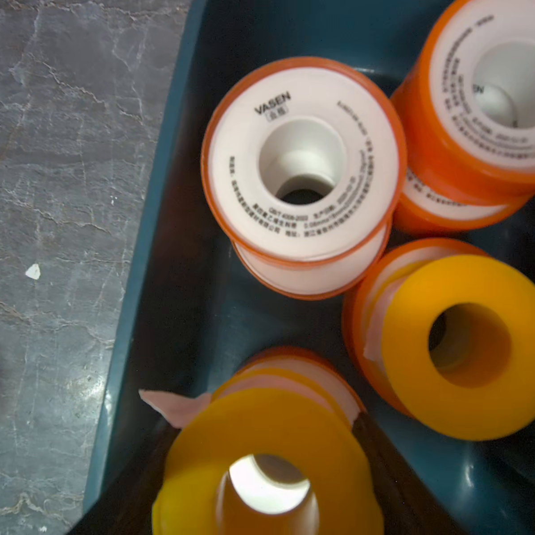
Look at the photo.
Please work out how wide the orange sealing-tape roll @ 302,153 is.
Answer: 7.1 cm
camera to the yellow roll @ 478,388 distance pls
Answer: 10.1 cm
